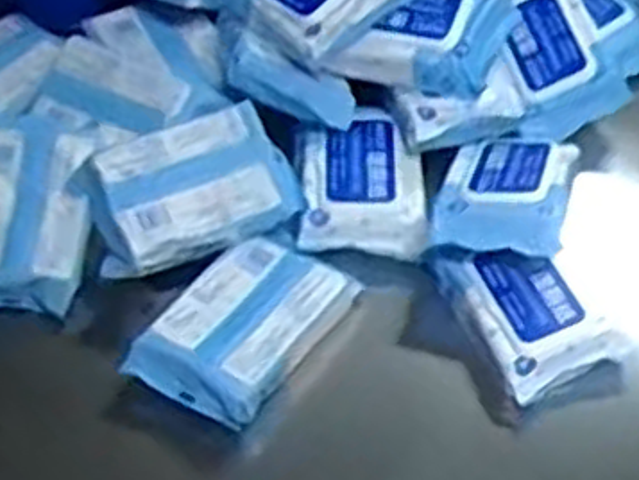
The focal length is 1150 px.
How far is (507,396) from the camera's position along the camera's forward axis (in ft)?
2.90

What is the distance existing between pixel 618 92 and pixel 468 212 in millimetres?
218

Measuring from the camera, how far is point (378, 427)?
88.9 centimetres

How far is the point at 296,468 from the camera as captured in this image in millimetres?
908

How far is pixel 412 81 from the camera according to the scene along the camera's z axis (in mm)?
1004

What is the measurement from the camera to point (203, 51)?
1.10m

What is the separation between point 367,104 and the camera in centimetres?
102.7

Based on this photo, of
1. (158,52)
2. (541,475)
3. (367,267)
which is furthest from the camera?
(158,52)

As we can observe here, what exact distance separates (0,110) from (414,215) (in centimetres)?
39.5

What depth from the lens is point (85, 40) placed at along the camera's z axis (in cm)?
108.1

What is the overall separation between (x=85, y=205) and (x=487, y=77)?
35.7 cm

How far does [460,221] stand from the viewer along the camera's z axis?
0.94 metres

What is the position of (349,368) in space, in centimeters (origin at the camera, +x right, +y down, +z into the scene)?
(2.5, 10.3, 93.1)

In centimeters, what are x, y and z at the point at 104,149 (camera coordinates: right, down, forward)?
(-17.5, -7.4, 98.2)

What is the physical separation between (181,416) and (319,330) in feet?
0.42

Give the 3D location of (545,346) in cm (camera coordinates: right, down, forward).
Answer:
(17.4, 8.2, 87.5)

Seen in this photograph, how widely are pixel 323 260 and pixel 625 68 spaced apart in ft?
1.17

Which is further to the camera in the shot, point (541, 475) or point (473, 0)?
point (473, 0)

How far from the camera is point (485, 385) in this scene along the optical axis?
37.04 inches

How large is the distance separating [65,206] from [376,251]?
0.854 ft

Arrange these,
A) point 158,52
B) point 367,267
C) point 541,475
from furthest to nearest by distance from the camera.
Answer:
1. point 158,52
2. point 367,267
3. point 541,475

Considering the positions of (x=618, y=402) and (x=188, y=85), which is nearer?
(x=618, y=402)
